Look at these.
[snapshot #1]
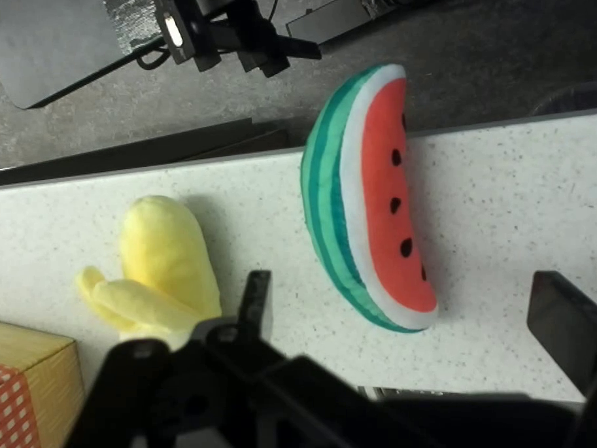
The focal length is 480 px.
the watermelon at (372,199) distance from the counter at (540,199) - 8.5 centimetres
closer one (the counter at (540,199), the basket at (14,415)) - the counter
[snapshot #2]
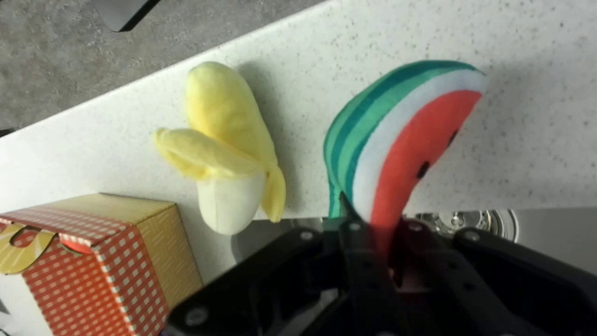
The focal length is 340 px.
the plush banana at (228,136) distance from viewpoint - 22.4 centimetres
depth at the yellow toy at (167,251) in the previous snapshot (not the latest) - 26.9 centimetres
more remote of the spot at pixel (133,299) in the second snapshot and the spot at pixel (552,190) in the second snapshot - the spot at pixel (133,299) in the second snapshot
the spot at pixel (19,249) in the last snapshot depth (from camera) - 29.1 centimetres
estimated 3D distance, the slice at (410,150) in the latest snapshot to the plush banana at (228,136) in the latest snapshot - 13.3 centimetres
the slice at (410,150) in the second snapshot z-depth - 12.4 centimetres
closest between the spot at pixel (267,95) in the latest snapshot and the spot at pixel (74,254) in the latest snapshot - the spot at pixel (267,95) in the latest snapshot
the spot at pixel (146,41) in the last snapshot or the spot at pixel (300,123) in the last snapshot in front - the spot at pixel (300,123) in the last snapshot
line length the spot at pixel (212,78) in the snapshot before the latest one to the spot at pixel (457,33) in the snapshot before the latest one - 60.1 centimetres
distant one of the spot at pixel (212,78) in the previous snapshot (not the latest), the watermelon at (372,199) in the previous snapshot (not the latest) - the spot at pixel (212,78) in the previous snapshot (not the latest)
